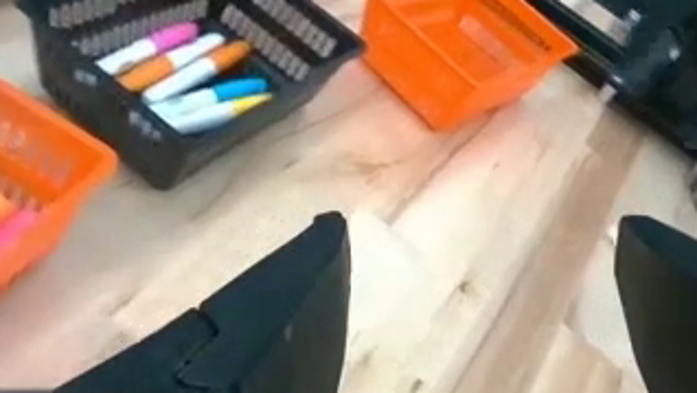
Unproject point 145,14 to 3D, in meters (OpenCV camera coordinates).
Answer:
(-0.113, -0.103, 0.405)

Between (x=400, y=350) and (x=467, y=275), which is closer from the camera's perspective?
(x=400, y=350)

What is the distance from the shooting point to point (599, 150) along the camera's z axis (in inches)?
21.85

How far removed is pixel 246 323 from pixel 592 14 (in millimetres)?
750

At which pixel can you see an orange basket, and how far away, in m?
(465, 40), 0.574 m

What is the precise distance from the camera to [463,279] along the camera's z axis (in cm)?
39.9

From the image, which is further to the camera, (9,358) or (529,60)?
(529,60)

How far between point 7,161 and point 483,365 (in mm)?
237

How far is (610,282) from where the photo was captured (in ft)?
1.47

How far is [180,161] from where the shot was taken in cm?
33.3

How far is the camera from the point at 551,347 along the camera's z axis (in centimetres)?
39.0

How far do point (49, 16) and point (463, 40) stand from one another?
0.33 metres

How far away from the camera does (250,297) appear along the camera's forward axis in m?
0.08

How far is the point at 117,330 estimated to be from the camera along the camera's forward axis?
30.5 cm

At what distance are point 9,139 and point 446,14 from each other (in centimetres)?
36.9

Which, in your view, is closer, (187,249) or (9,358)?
(9,358)

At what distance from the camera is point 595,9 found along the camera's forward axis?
0.75 meters

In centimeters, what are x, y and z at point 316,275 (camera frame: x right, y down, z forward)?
(-0.3, 0.9, 8.6)
